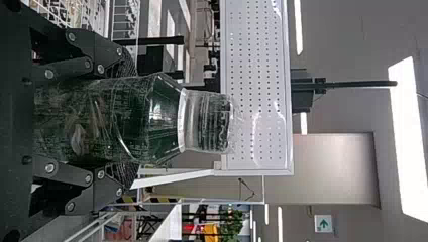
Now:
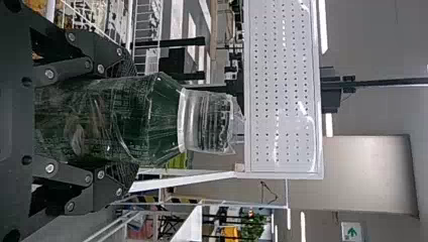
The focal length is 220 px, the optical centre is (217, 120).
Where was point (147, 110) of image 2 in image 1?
moved
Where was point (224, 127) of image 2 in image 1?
moved
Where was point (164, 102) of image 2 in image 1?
moved
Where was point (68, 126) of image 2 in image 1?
moved
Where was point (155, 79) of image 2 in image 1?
moved
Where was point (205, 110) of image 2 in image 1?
moved
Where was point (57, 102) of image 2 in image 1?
moved
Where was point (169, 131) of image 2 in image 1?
moved
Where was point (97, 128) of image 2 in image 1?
moved
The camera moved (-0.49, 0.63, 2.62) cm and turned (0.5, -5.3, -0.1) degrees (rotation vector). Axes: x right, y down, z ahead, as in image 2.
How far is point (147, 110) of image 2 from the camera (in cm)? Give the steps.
Match in image 1: it moved, so can't triangulate
Depth: about 11.8 cm
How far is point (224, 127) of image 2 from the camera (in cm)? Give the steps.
Match in image 1: it moved, so can't triangulate
Depth: about 12.4 cm
